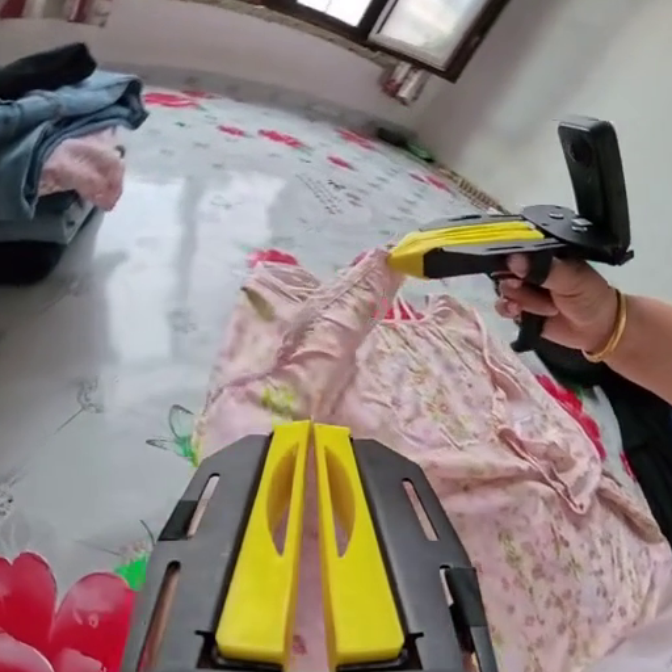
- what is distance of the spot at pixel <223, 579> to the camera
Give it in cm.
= 6.1
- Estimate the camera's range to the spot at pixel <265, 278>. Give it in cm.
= 41.3
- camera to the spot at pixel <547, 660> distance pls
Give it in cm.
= 21.5
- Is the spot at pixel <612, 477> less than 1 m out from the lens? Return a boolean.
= true
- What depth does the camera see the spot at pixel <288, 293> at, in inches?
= 16.2
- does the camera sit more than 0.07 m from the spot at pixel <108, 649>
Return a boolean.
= true
